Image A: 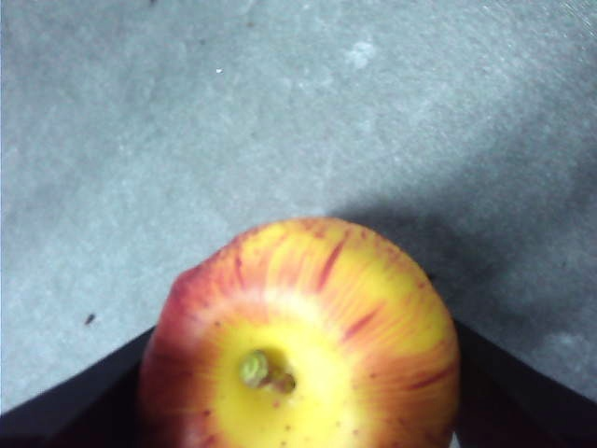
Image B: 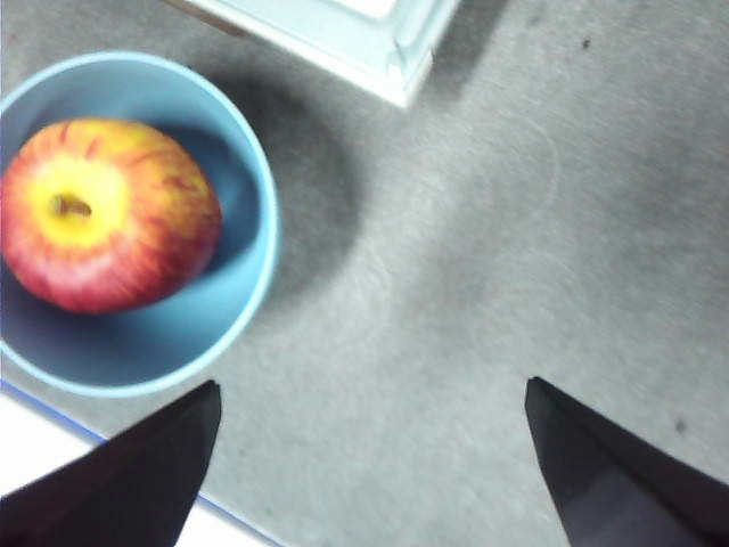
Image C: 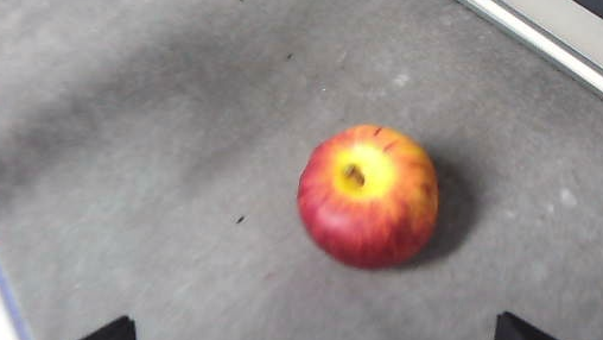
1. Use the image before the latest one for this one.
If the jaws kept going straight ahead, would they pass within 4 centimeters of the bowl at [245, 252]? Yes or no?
no
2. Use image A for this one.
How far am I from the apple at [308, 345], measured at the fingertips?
5.0 centimeters
